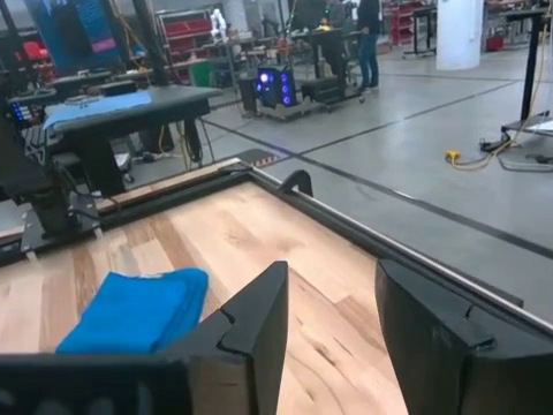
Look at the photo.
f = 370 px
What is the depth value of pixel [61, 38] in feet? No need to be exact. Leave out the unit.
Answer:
3
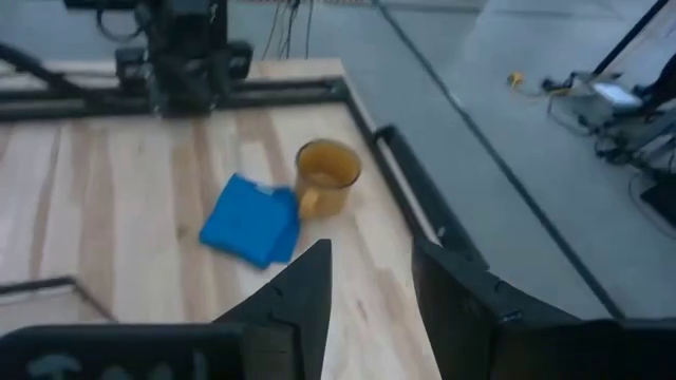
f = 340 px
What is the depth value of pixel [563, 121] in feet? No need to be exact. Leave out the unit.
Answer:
9
